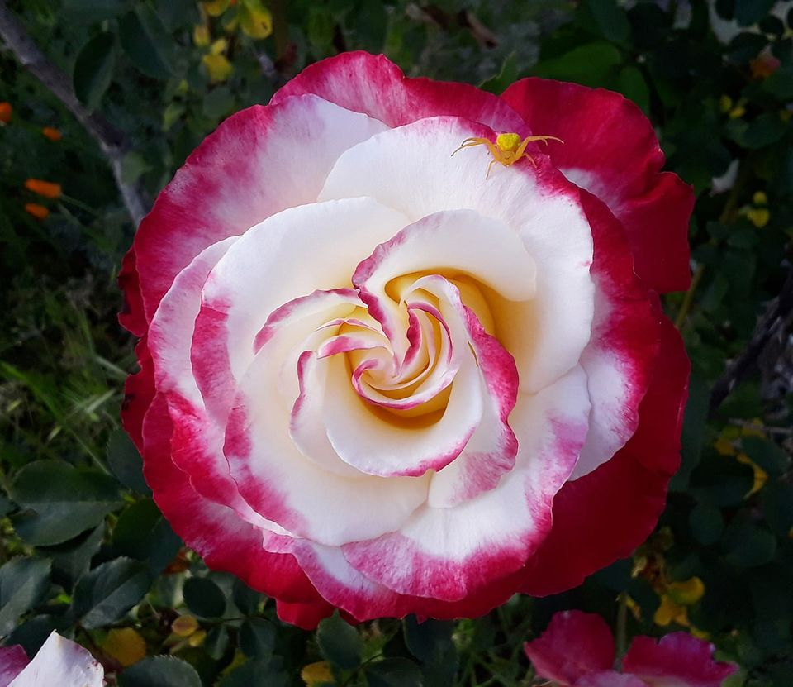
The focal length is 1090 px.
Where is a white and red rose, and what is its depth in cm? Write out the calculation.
Location: (409, 342)
Endpoints: (144, 462), (690, 210)
Size in the image = √((690 − 144)² + (462 − 210)²) = 601 px
Physical size ≈ 12.7 cm
Distance from the camera = focal length × physical size ÷ size in the image = 1090 × 12.7 ÷ 601 = 23.0 cm
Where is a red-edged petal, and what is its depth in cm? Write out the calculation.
Location: (614, 340)
Endpoints: (605, 461), (607, 208)
Size in the image = √((607 − 605)² + (461 − 208)²) = 253 px
Physical size ≈ 5.2 cm
Distance from the camera = focal length × physical size ÷ size in the image = 1090 × 5.2 ÷ 253 = 22.4 cm
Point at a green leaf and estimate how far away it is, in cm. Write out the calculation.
Location: (61, 501)
Endpoints: (21, 505), (118, 492)
Size in the image = √((118 − 21)² + (505 − 492)²) = 98 px
Physical size ≈ 2.9 cm
Distance from the camera = focal length × physical size ÷ size in the image = 1090 × 2.9 ÷ 98 = 32.3 cm
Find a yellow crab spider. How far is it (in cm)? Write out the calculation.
Location: (506, 148)
Endpoints: (452, 153), (563, 142)
Size in the image = √((563 − 452)² + (153 − 142)²) = 112 px
Physical size ≈ 2.2 cm
Distance from the camera = focal length × physical size ÷ size in the image = 1090 × 2.2 ÷ 112 = 21.4 cm
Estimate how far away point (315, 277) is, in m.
0.232
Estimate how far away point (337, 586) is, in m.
0.236
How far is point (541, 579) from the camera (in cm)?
24.3
